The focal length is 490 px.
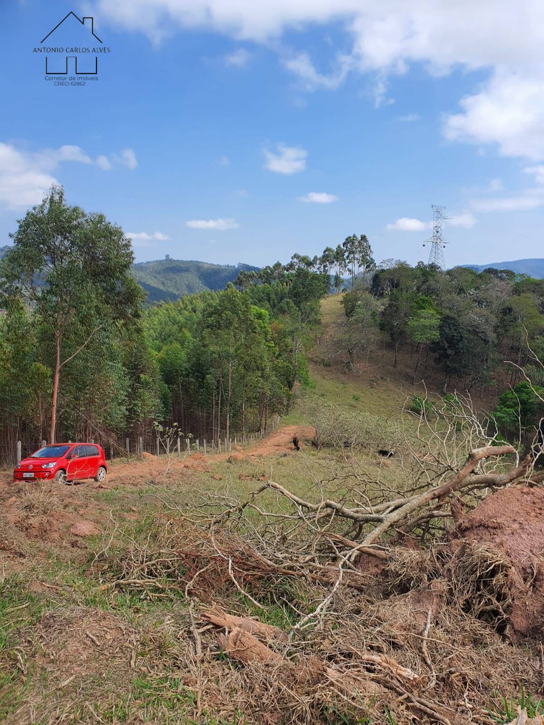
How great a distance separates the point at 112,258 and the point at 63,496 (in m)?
9.49

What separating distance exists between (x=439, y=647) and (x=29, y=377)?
56.7ft

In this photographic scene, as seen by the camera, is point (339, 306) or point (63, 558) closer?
point (63, 558)

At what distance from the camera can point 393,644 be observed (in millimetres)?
3971

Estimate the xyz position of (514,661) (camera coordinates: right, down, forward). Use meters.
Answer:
(1.90, 2.35, 3.83)

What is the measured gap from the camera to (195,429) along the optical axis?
114 ft

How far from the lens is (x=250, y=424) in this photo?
110 ft

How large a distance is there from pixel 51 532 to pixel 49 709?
14.9 feet

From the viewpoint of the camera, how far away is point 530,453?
562 cm

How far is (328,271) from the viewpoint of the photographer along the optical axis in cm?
7875

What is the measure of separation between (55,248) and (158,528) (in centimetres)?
1258

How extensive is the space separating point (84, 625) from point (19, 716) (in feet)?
3.53

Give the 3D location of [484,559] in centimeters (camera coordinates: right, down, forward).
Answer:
(193, 179, 442)

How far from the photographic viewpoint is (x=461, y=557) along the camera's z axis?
4.62m

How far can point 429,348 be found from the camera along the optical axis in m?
43.4

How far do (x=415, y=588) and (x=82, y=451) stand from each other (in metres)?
10.3

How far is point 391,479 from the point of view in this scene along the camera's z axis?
40.3ft

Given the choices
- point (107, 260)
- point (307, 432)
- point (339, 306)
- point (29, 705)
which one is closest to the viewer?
point (29, 705)

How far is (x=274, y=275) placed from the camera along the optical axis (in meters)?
75.7

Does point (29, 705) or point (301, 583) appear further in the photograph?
point (301, 583)

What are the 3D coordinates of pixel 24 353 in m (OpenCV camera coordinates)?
(-8.96, -0.34, 17.62)

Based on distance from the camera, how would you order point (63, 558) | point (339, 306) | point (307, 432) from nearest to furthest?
point (63, 558) < point (307, 432) < point (339, 306)
